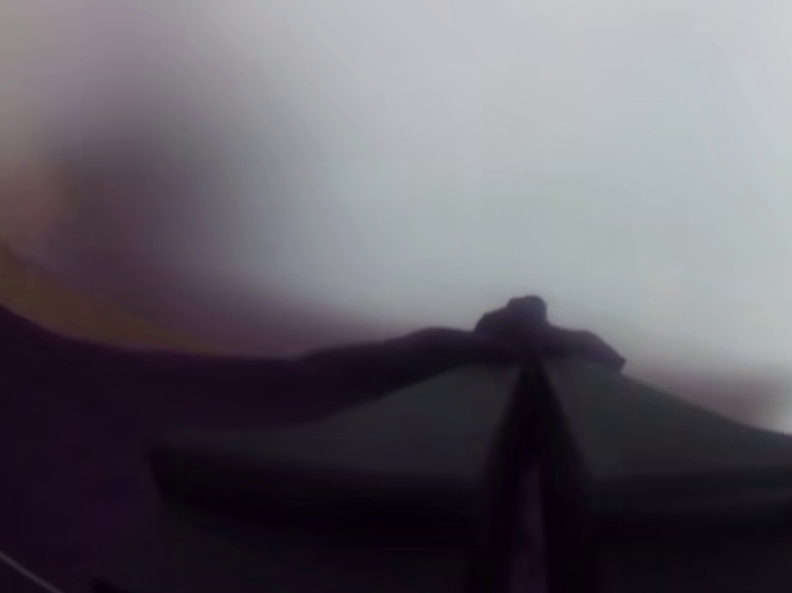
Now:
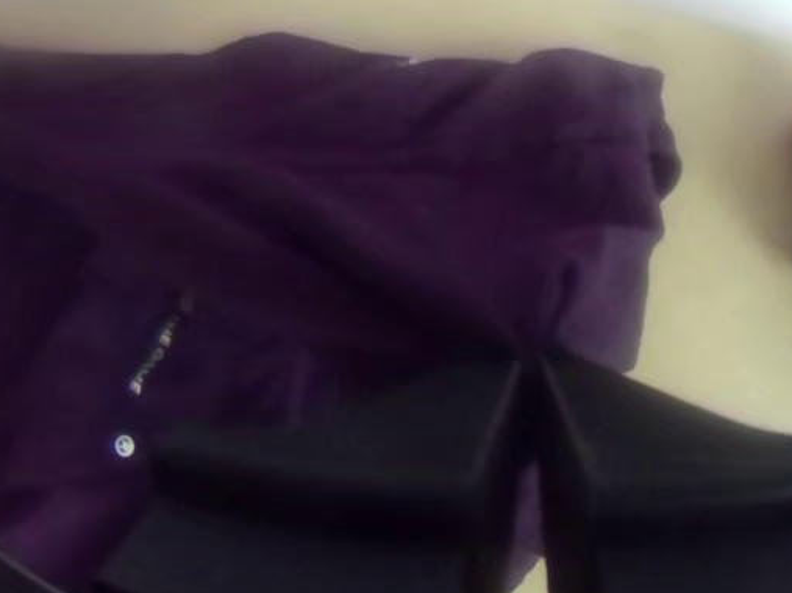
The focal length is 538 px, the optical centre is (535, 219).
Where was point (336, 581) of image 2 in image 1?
on the gripper
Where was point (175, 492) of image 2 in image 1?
on the gripper
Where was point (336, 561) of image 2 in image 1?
on the gripper
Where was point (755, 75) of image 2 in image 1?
hidden
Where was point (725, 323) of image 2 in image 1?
out of view
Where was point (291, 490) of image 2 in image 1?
on the gripper
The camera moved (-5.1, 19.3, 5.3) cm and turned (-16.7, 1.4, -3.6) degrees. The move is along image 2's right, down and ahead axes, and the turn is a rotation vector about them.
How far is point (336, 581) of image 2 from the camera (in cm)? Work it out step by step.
Match in image 1: it moves with the camera, so can't triangulate
Estimated depth ≈ 3.2 cm
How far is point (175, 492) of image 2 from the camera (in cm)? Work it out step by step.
Match in image 1: it moves with the camera, so can't triangulate
Estimated depth ≈ 3.7 cm
